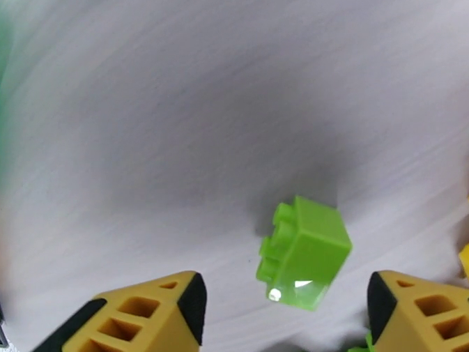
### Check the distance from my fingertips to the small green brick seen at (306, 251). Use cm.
2.0 centimetres

